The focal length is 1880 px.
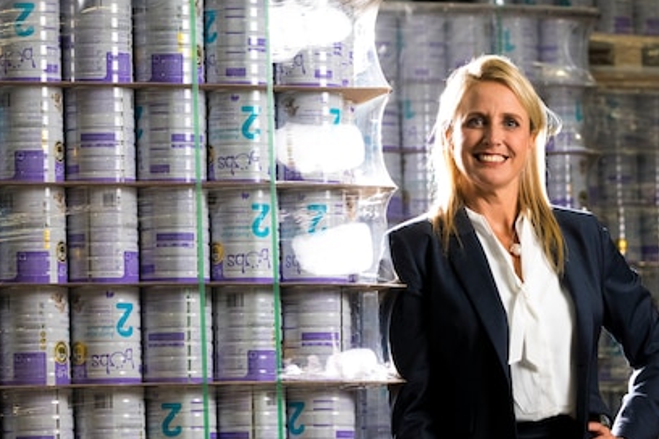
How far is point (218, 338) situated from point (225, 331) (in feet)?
0.08

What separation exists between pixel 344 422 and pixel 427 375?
0.40m

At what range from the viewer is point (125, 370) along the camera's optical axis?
16.6 ft

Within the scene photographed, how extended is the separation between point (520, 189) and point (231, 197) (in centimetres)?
79

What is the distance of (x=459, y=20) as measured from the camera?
7619mm

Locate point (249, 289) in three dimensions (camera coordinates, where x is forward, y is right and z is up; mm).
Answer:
(5176, -219, -193)

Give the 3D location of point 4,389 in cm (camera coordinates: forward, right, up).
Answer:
(504, -87, -45)

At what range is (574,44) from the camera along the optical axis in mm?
7775

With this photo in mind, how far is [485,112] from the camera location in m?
4.92

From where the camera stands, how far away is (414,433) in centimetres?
486

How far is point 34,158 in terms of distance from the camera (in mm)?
5084

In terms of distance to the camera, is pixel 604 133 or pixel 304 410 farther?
pixel 604 133

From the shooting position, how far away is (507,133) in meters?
4.95

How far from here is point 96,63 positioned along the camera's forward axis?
5148 mm

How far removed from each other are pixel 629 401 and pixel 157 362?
129 cm

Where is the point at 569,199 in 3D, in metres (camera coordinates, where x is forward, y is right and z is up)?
(7.57, 0.97, 0.08)

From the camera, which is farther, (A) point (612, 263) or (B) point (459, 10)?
(B) point (459, 10)

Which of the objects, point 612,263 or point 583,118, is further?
point 583,118

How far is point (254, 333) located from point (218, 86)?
690 mm

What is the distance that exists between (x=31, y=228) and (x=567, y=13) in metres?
3.33

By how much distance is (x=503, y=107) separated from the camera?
492 centimetres
